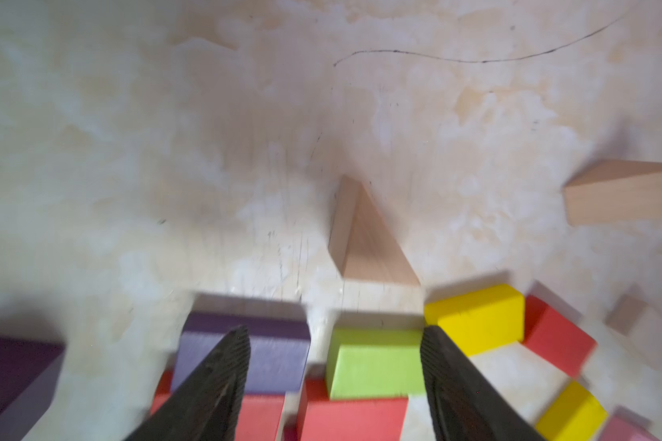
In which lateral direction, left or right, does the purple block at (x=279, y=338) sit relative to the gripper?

I'd say left.

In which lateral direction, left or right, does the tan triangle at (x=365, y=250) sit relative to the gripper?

I'd say right.

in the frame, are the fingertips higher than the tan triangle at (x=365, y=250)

No.

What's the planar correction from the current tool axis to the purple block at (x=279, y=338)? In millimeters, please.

Go 25 millimeters to the left and 30 millimeters down.

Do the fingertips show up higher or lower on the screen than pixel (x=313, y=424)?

In the shot, the fingertips appear higher than pixel (x=313, y=424).

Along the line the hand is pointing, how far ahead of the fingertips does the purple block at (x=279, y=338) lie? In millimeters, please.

24 millimeters.

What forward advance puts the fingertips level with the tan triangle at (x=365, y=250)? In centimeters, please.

Approximately 3.2 centimeters.

